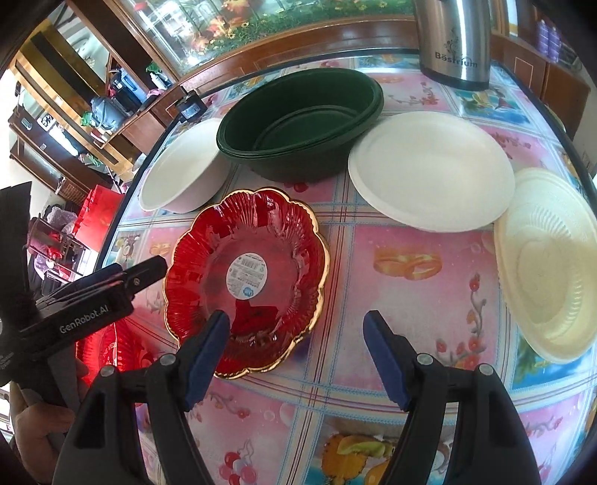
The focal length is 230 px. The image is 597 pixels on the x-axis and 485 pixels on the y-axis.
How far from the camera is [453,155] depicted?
0.15m

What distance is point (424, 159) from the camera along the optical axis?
0.551ft

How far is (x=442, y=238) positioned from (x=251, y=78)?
0.51 m

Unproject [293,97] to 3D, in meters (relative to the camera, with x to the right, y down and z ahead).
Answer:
(-0.004, -0.203, 0.251)

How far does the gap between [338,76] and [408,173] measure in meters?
0.15

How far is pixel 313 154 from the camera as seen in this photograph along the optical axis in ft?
0.51

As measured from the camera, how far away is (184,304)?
0.652 feet

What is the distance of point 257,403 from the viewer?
0.497 feet

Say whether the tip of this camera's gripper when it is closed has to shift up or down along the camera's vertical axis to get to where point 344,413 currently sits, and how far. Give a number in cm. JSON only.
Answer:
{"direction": "down", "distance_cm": 7.6}

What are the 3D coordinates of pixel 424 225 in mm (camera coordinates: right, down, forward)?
(73, -15, 115)

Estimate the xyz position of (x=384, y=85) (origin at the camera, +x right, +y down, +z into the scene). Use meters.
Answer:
(0.129, -0.246, 0.254)

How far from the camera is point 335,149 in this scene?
6.58 inches

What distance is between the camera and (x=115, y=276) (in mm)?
113

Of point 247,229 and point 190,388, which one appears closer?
point 190,388

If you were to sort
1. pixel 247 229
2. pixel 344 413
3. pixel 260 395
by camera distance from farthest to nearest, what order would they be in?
1. pixel 247 229
2. pixel 260 395
3. pixel 344 413

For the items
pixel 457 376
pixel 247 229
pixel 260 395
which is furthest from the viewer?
pixel 247 229

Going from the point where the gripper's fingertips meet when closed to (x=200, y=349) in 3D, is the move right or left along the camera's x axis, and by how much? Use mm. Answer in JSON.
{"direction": "left", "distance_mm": 39}

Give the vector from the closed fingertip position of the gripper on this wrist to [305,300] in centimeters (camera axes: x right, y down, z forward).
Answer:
(0.5, -0.2, 3.4)

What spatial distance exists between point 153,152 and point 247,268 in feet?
1.48

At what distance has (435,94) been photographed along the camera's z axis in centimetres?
21.7

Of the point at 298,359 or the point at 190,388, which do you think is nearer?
the point at 190,388

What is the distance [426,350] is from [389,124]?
17.9 cm

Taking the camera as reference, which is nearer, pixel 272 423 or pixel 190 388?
pixel 190 388

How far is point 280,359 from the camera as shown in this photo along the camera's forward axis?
134 millimetres

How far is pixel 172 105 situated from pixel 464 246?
5.053ft

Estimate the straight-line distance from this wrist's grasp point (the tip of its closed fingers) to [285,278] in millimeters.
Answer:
59
